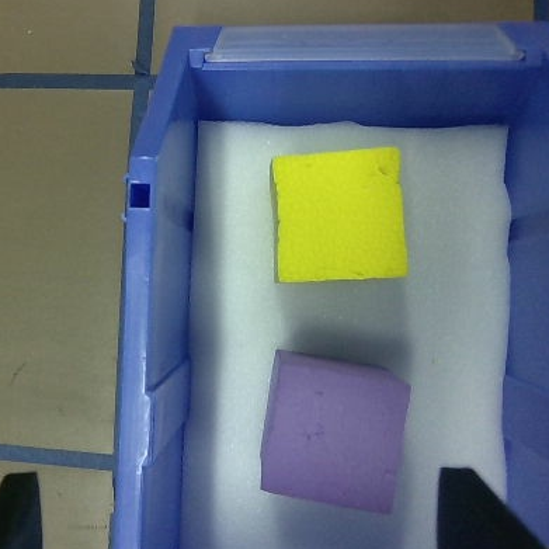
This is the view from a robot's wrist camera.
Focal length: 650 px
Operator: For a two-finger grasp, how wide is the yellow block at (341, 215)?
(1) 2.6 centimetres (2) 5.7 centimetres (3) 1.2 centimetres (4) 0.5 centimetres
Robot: 2
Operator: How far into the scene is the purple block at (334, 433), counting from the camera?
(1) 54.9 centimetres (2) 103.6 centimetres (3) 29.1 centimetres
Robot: 3
